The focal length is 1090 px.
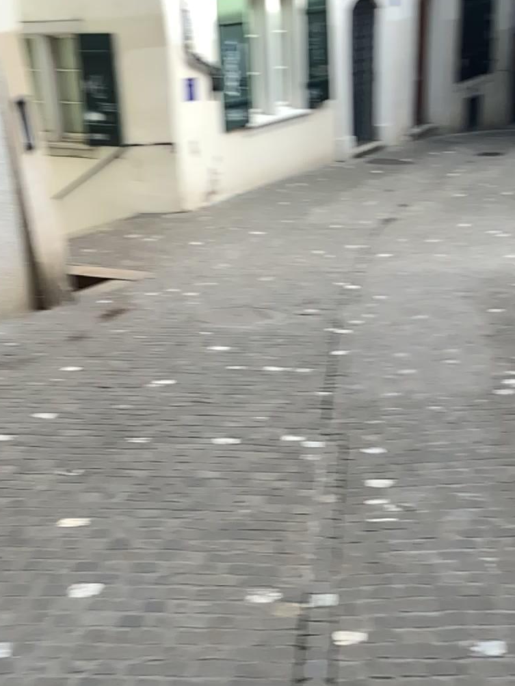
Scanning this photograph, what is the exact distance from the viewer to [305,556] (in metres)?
3.86

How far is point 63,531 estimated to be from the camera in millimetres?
4129

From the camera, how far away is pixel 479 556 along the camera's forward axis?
149 inches

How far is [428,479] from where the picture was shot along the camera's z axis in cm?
459

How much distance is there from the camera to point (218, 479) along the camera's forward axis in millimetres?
4697

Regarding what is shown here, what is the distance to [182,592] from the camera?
11.8 feet
